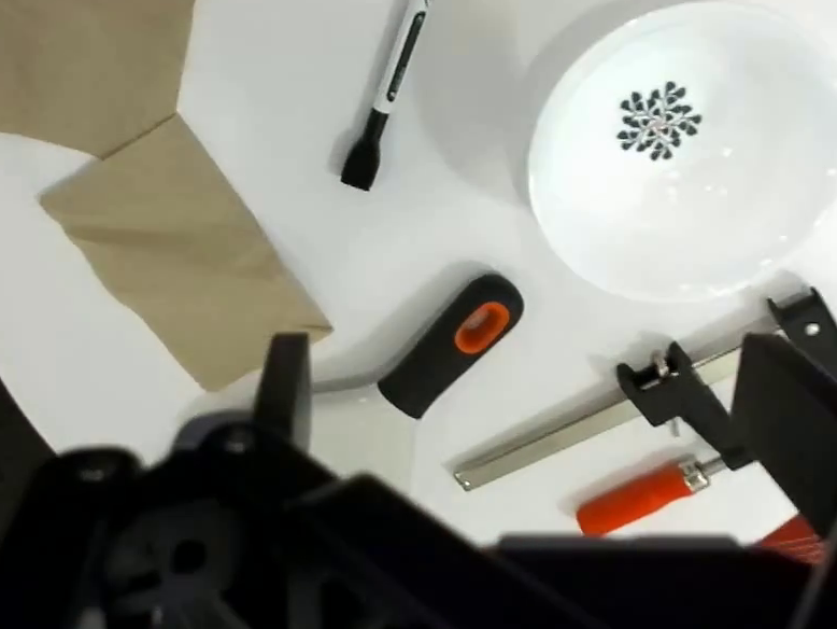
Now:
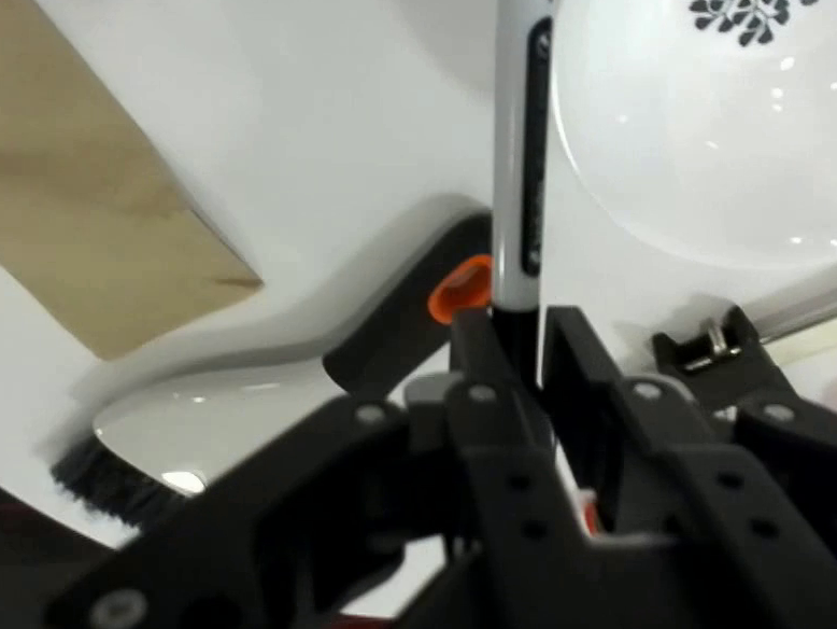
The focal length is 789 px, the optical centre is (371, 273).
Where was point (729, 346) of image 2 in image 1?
[670, 371]
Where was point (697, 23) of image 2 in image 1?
[623, 146]
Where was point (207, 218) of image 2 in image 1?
[293, 278]
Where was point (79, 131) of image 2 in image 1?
[210, 218]
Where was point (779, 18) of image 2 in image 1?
[674, 143]
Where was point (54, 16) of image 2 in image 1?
[203, 142]
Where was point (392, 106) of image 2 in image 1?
[425, 199]
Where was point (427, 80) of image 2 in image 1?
[449, 182]
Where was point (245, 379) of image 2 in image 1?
[315, 399]
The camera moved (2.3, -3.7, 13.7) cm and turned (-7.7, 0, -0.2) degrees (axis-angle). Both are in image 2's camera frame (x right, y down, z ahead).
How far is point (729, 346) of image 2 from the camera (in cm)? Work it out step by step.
Same point in image 1: (670, 371)
Lens distortion: small
Corrected for the turn = (670, 371) rotated by (7.7, 0, 0.2) degrees = (668, 265)
Shift in y = 265 - 346 = -81 px
Pixels from centre = 265 - 273 = -8 px
Depth = (focal length × move down - pixels from centre × move ahead) / shift = (789 × (-3.7) - (-8) × 13.7) / (-81) = (-2919.3 - (-109.6)) / (-81) = -2809.7 / (-81) = 34.7 cm
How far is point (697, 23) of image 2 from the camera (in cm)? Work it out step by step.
Same point in image 1: (623, 146)
Lens distortion: small
Corrected for the turn = (623, 146) rotated by (7.7, 0, 0.2) degrees = (632, 35)
Shift in x = 632 - 697 = -65 px
Pixels from centre = 632 - 371 = 261 px
Depth = (focal length × move right - pixels from centre × move ahead) / shift = (789 × 2.3 - 261 × 13.7) / (-65) = (1814.7 - 3575.7) / (-65) = -1761 / (-65) = 27.1 cm
